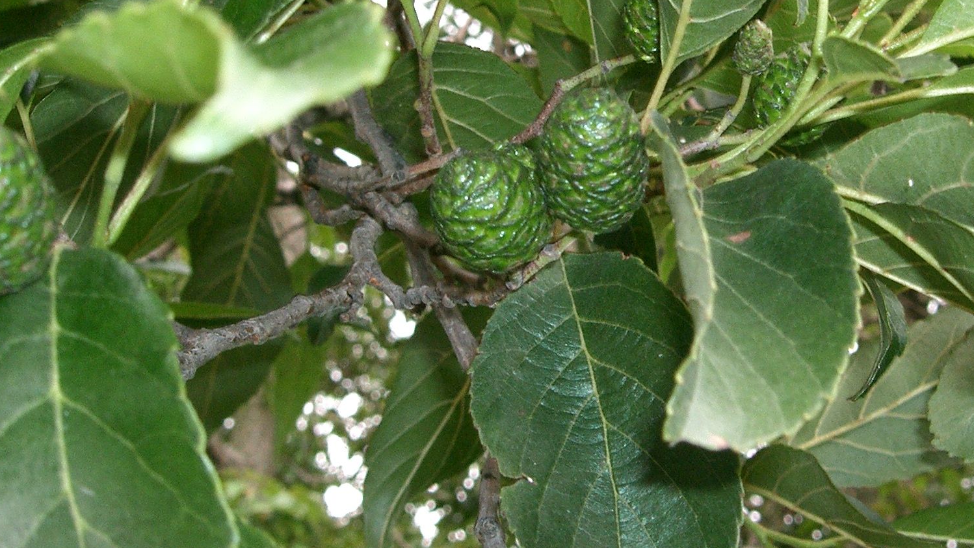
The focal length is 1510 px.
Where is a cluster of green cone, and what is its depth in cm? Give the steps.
Location: (543, 183)
Opposite edges: (440, 237), (641, 134)
Apparent size = √((641 - 440)² + (237 - 134)²) = 226 px
Real size ≈ 3.3 cm
Depth = focal length × real size / apparent size = 1510 × 3.3 / 226 = 22.0 cm
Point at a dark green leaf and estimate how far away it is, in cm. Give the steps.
Location: (759, 301)
Opposite edges: (753, 445), (765, 167)
Apparent size = √((765 - 753)² + (445 - 167)²) = 278 px
Real size ≈ 3.3 cm
Depth = focal length × real size / apparent size = 1510 × 3.3 / 278 = 17.9 cm
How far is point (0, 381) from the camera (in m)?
0.17
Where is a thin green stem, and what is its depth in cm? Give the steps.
Location: (117, 168)
Opposite edges: (94, 244), (138, 99)
Apparent size = √((138 - 94)² + (244 - 99)²) = 152 px
Real size ≈ 2.0 cm
Depth = focal length × real size / apparent size = 1510 × 2.0 / 152 = 19.9 cm
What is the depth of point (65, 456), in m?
0.17
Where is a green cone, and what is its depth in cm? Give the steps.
Location: (593, 160)
Opposite edges: (590, 88), (596, 233)
Apparent size = √((596 - 590)² + (233 - 88)²) = 145 px
Real size ≈ 2.1 cm
Depth = focal length × real size / apparent size = 1510 × 2.1 / 145 = 21.9 cm
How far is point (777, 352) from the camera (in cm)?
17.6
